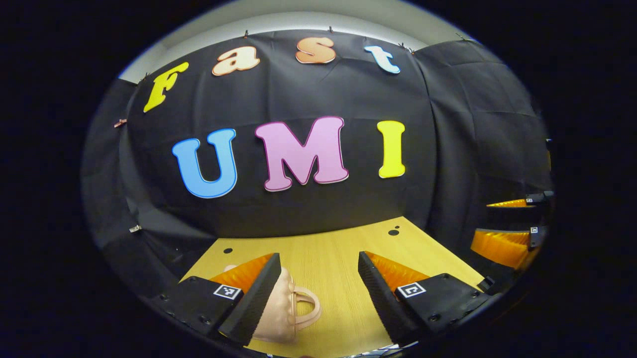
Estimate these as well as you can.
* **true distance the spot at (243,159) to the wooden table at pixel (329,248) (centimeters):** 57
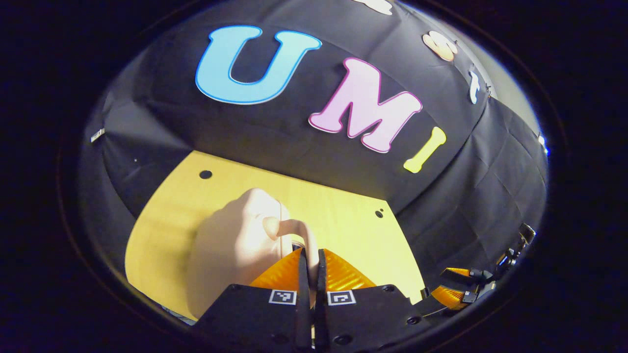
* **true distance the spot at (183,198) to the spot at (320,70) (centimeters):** 63
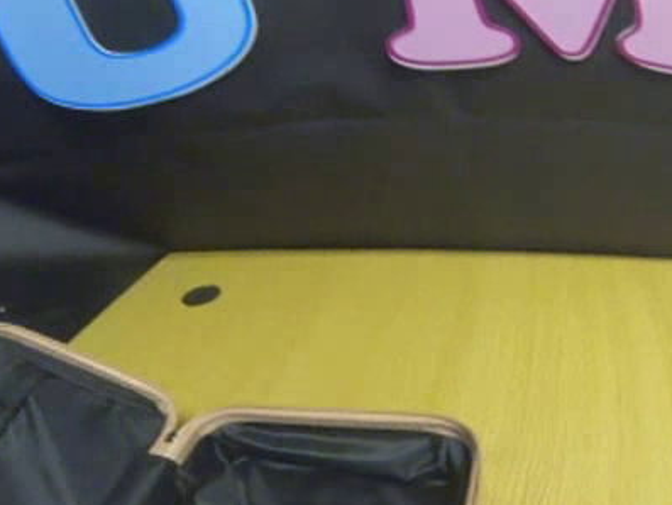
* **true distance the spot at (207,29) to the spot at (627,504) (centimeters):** 65
